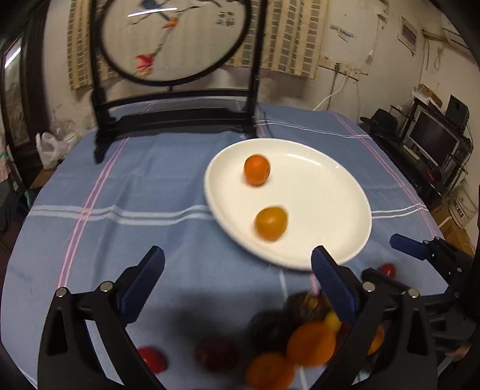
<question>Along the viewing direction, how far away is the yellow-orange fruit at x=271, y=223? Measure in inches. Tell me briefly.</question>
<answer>The distance between the lens and the yellow-orange fruit at x=271, y=223 is 7.8 inches.</answer>
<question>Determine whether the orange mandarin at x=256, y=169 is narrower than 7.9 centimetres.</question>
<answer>yes</answer>
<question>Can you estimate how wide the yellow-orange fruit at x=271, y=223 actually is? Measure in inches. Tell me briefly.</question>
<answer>From the image, the width of the yellow-orange fruit at x=271, y=223 is estimated at 1.5 inches.</answer>
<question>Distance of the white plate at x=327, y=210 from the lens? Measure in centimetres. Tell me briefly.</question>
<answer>The estimated depth of the white plate at x=327, y=210 from the camera is 26.3 centimetres.</answer>
